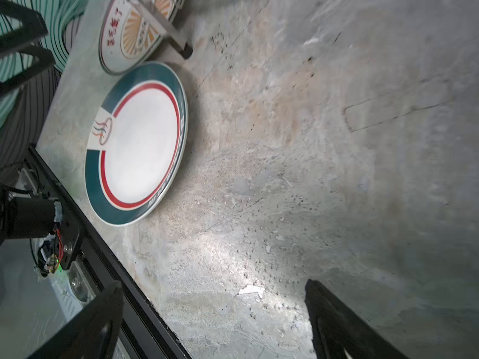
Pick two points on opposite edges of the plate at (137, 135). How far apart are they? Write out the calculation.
Real size ≈ 19.8 cm
Edge pixels: (113, 225), (158, 62)
Size in the image = √((158 − 113)² + (225 − 62)²) = 169 px
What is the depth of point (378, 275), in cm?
12.6
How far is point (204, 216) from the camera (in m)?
0.20
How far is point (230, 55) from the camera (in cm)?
22.0
